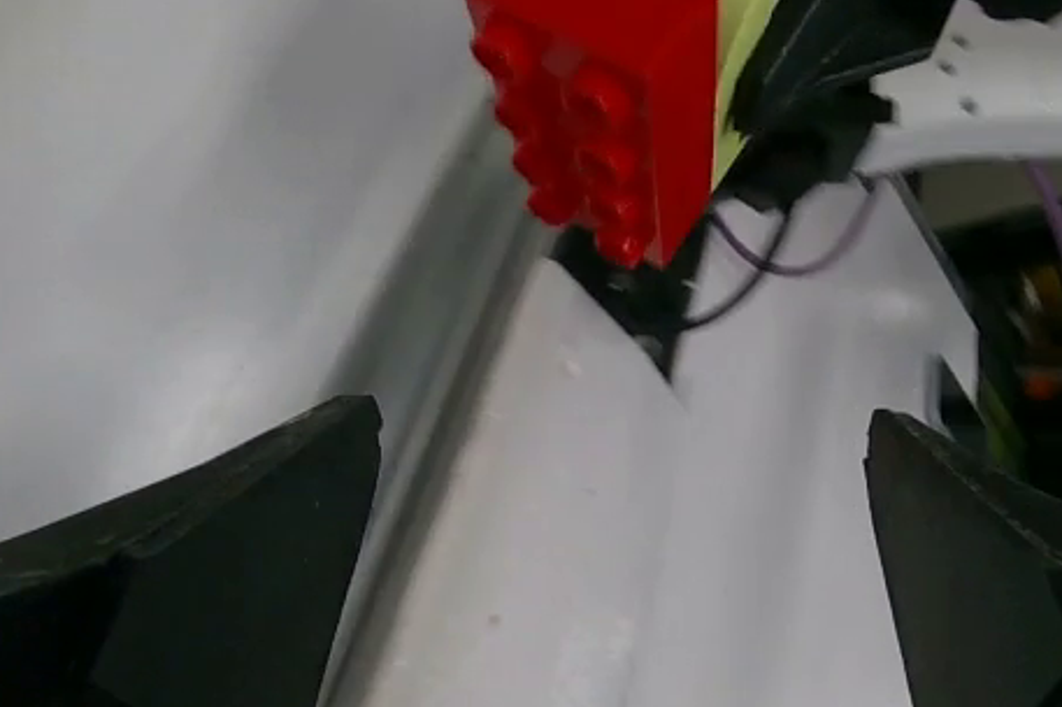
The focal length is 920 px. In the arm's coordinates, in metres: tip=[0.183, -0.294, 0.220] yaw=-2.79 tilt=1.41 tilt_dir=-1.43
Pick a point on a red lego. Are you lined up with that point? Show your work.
Red lego: at (593, 43)
Going straight down, the gripper lands at: (76, 553)
Error right in the picture: about -0.037 m (measured in the arm's xy plane; from this camera angle, the point appears right of the landing spot)
Error up in the picture: about 0.041 m
Picture right, in the arm's axes = (cos(yaw), sin(yaw)) = (cos(-2.79), sin(-2.79)) = (-0.939, -0.344)
Picture up, in the arm's axes = (-sin(yaw), cos(yaw)) = (0.344, -0.939)
Move = error right * picture right + error up * picture up = -0.037 * (-0.939, -0.344) + 0.041 * (0.344, -0.939) = (0.049, -0.026) m
Target = tip + move = (0.183, -0.294) + (0.049, -0.026) = (0.232, -0.320) m
Distance to move = sqrt(0.049^2 + (-0.026)^2) = 0.055 m
Lined up (within 0.02 m)? 0.055 >= 0.02, so no
